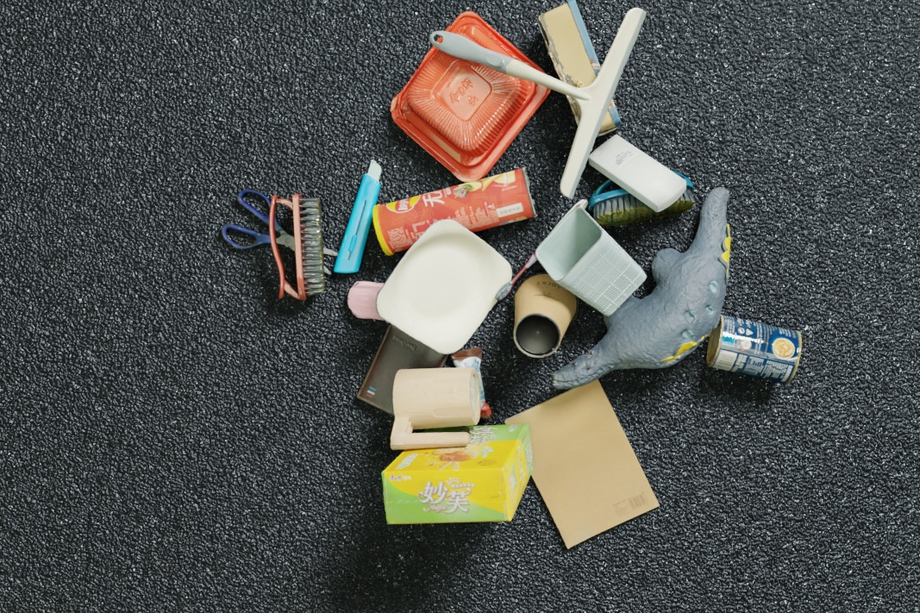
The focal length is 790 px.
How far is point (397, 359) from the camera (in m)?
1.125
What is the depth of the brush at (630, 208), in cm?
107.3
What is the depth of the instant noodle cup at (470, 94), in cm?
105.5
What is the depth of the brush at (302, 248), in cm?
108.8
